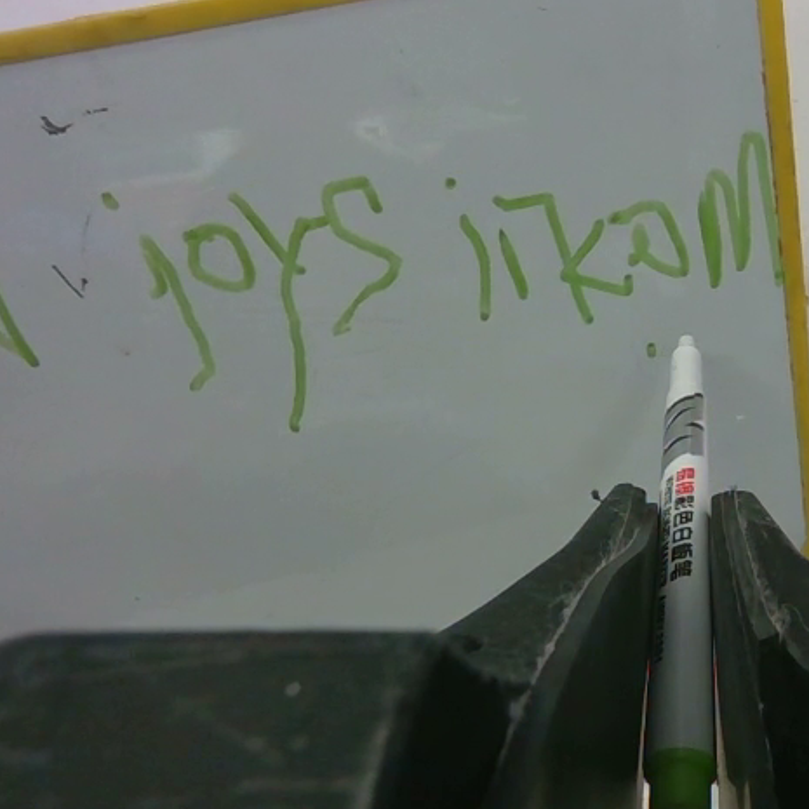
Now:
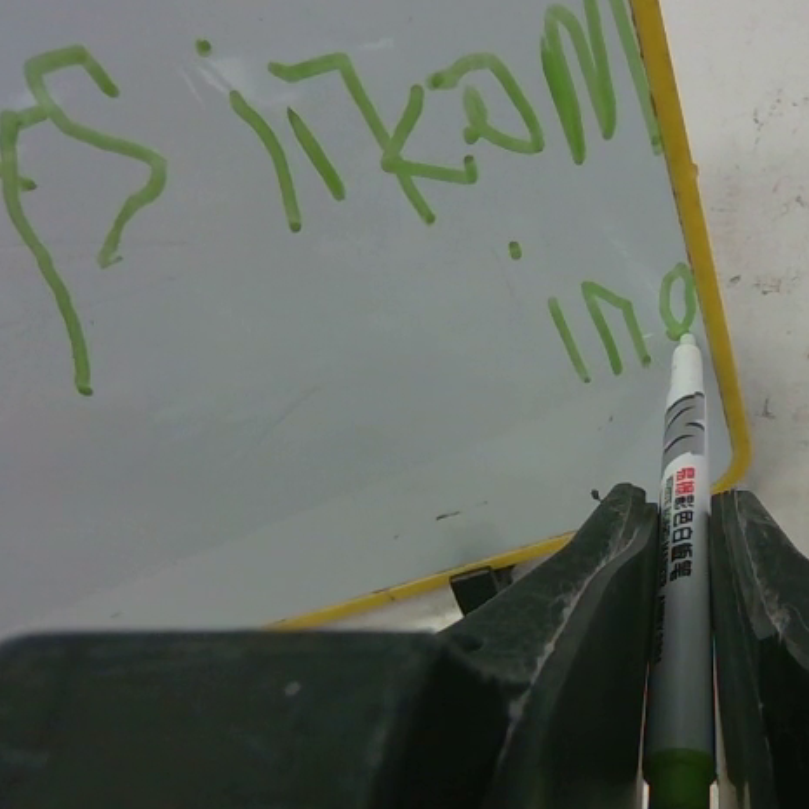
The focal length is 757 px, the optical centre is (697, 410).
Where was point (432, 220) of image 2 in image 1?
[590, 320]
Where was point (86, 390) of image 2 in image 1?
[295, 427]
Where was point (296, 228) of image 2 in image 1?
[485, 318]
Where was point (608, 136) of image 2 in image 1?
[740, 269]
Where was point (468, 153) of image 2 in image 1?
[629, 273]
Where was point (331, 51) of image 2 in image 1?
[542, 191]
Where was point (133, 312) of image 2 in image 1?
[350, 372]
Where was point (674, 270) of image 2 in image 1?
[777, 364]
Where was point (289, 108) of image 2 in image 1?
[501, 229]
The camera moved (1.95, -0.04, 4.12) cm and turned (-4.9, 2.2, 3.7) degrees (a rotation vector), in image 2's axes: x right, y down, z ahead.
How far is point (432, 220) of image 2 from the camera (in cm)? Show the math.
Same point in image 1: (590, 320)
Lens distortion: small
Corrected for the turn = (590, 320) rotated by (4.9, -2.2, -3.7) degrees = (551, 261)
Disparity in x = 551 - 432 = 119 px
Pixels from centre = 551 - 697 = -146 px
Depth = (focal length · move right - pixels from centre · move ahead) / disparity = (757 · 1.95 - (-146) · 4.12) / 119 = (1476.15 - (-601.52)) / 119 = 2077.67 / 119 = 17.5 cm
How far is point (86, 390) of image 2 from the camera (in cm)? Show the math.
Same point in image 1: (295, 427)
Lens distortion: too large to triangulate
Depth ≈ 18.0 cm
